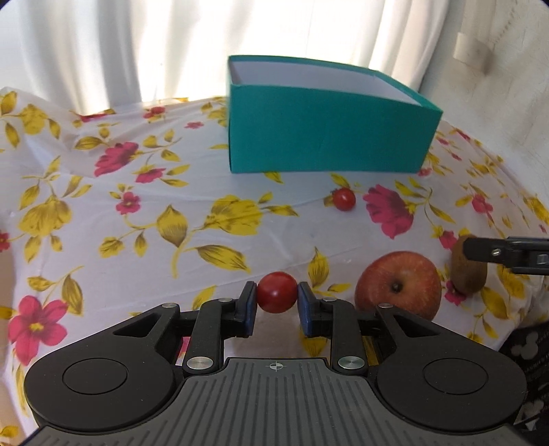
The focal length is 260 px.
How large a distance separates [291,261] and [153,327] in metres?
0.155

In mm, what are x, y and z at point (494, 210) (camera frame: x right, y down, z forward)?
(371, -27, 314)

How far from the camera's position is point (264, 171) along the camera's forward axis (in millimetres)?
304

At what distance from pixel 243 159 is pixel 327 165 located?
105 mm

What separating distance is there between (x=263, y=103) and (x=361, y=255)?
178mm

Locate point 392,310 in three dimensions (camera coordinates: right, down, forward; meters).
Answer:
(0.045, 0.032, 0.088)

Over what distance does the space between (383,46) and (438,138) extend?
267 mm

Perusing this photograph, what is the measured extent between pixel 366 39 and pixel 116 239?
63.4 cm

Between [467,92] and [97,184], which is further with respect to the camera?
[467,92]

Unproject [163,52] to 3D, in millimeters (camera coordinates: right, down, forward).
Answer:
(-204, -319, 358)

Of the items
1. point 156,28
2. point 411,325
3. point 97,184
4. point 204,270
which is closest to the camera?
point 411,325

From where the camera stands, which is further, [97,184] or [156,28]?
[156,28]

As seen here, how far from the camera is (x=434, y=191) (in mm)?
317

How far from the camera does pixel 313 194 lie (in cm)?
28.4

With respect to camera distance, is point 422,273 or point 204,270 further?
point 204,270

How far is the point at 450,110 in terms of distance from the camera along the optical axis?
56.2 centimetres

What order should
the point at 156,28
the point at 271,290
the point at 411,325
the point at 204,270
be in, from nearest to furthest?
the point at 411,325 → the point at 271,290 → the point at 204,270 → the point at 156,28

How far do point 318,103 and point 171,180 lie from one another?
0.615ft

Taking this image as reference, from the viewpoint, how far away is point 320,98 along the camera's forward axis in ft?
0.793

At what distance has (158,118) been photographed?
0.389 meters

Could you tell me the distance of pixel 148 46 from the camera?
13.44 inches

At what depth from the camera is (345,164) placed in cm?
31.5

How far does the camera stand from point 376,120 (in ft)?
0.887
